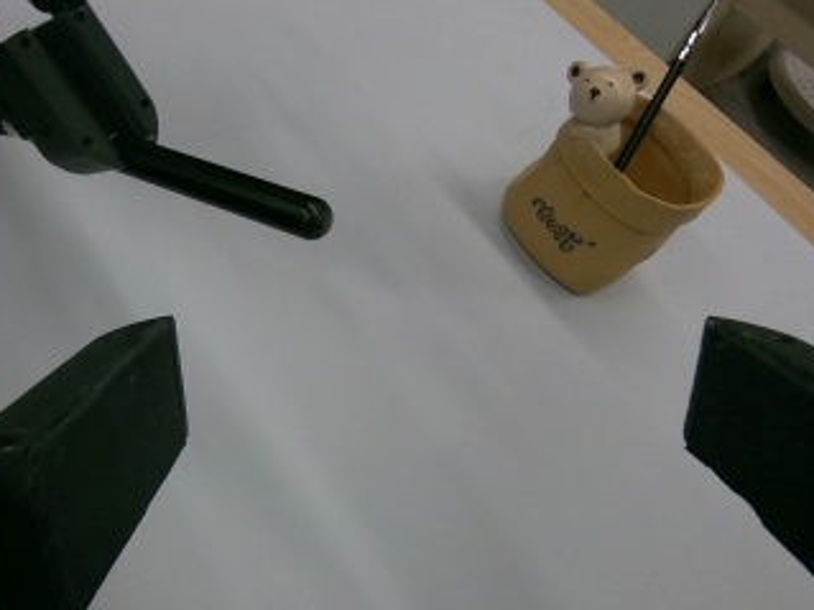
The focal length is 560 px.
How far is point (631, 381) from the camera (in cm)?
28.2
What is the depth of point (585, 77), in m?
0.240
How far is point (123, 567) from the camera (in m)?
0.191
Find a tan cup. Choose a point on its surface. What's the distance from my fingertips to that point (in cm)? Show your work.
Where the fingertips would meet: pixel (428, 335), depth ≈ 11.2 cm
Tan cup: pixel (593, 218), depth ≈ 26.3 cm
Forward = object depth − fingertip depth = 26.3 − 11.2 = 15.1 cm
Right of the fingertips ≈ 9.0 cm
Down from the fingertips ≈ -4.7 cm
Straight-line distance = √(forward² + right² + down²) = √(15.1² + 9.0² + (-4.7)²) = 18.2 cm
